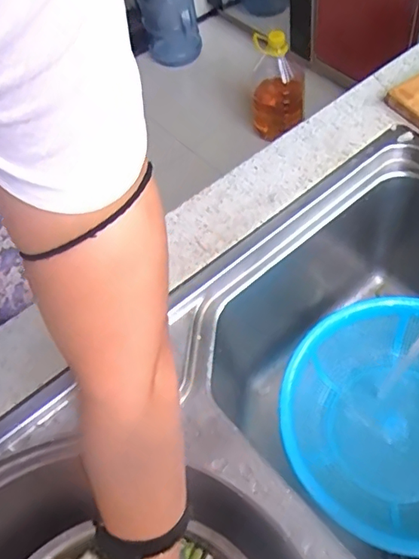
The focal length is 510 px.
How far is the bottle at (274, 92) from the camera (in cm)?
159.8
